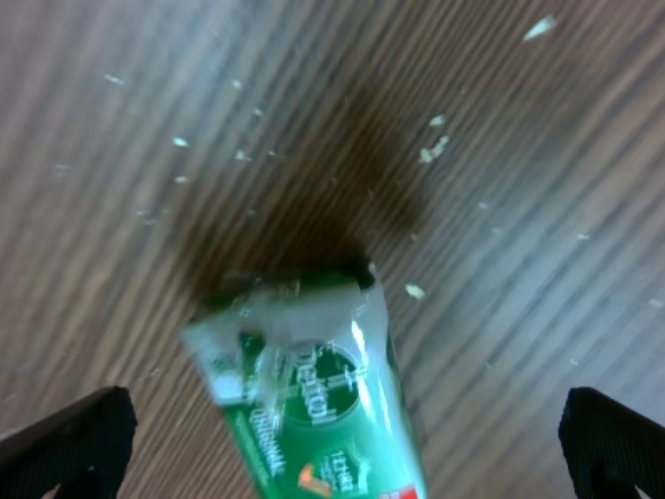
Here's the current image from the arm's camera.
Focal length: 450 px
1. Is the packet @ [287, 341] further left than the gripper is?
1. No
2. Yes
2
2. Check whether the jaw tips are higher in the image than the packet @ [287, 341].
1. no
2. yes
1
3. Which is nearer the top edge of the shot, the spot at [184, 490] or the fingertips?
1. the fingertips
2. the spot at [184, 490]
1
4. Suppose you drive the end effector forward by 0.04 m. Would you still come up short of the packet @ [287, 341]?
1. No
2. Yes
1
